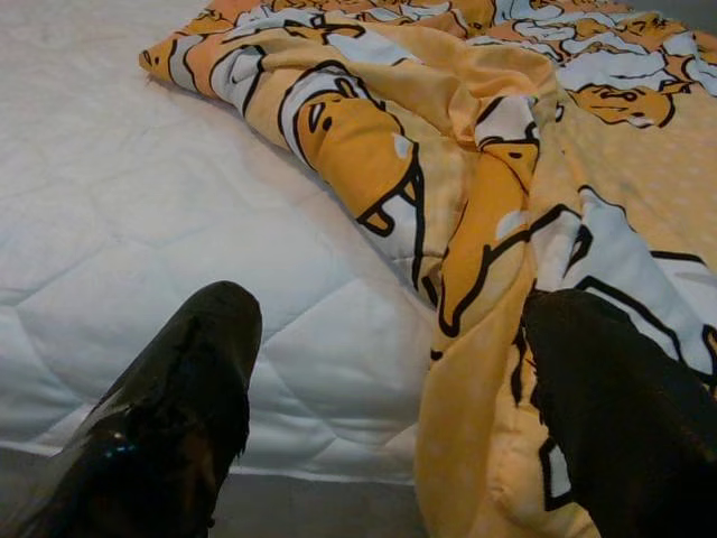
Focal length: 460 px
Query: does point [614, 100] sit closer to the lens than point [426, 284] does
Result: No
Query: How far does point [577, 70] lie from the point of view of this shot? Roughly is fine.
Result: From where the picture was taken, point [577, 70] is about 0.60 m away.
Query: What's the depth to point [105, 38]? Roughly is fine.
Result: In camera coordinates, point [105, 38] has a depth of 0.74 m.
Query: How far off is point [658, 37] from whoever took this picture? Roughly is fine.
Result: Looking through the camera, point [658, 37] is about 0.74 m away.
Query: If I'm looking through this camera, how far away is point [174, 241]? Roughly is fine.
Result: The depth of point [174, 241] is 0.35 m.
Query: How far off is point [98, 377] from whoever took this picture? Roughly is fine.
Result: The image puts point [98, 377] at a depth of 0.32 m.
Query: How long would a straight line from point [98, 377] to point [658, 37] be? Roughly is fine.
Result: The straight-line distance between point [98, 377] and point [658, 37] is 0.91 m.
Query: Point [577, 70] to point [174, 241], how far? Roughly is fine.
Result: The distance of point [577, 70] from point [174, 241] is about 0.56 m.
